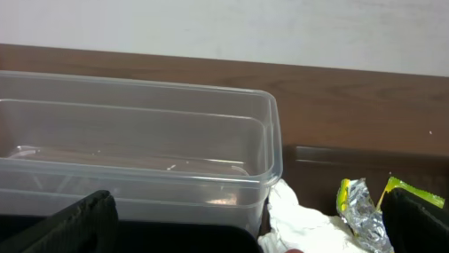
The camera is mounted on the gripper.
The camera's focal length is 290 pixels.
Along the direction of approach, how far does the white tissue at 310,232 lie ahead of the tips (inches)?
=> 4.3 inches
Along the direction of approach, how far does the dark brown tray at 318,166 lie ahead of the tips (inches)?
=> 8.4 inches
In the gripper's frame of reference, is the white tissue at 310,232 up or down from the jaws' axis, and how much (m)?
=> 0.145 meters down
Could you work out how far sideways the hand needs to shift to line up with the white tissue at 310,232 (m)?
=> 0.056 meters right
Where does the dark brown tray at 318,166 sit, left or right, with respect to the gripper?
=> Right
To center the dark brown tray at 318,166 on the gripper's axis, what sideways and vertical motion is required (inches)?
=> 3.4 inches right; 6.0 inches down
